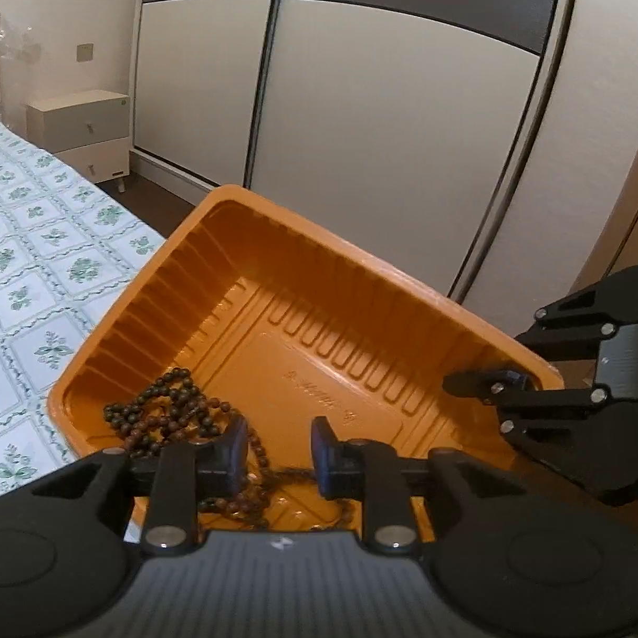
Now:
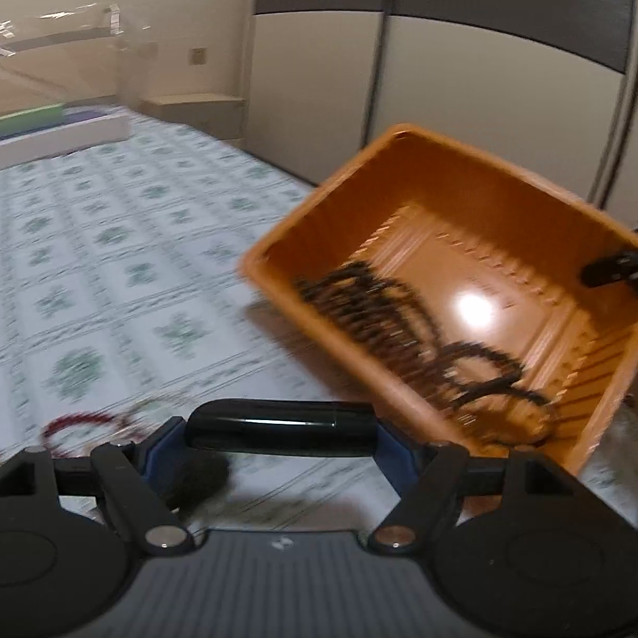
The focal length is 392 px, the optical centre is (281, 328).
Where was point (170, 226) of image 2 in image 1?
[8, 313]
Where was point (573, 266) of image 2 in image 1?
[438, 371]
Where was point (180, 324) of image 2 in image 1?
[12, 460]
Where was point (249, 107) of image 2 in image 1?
[136, 103]
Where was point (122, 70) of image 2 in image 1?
[5, 77]
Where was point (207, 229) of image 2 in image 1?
[42, 314]
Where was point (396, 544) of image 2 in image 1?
on the gripper
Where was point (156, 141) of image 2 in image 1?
[16, 178]
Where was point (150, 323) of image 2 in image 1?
out of view
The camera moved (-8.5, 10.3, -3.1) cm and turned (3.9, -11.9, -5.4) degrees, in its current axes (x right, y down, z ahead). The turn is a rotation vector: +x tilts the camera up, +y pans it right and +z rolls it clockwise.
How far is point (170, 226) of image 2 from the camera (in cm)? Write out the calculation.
Match in image 1: (8, 313)
Lens distortion: too large to triangulate
Estimated depth ~ 42.6 cm
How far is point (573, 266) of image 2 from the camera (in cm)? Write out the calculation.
Match in image 1: (438, 371)
Lens distortion: too large to triangulate
Estimated depth ~ 24.2 cm
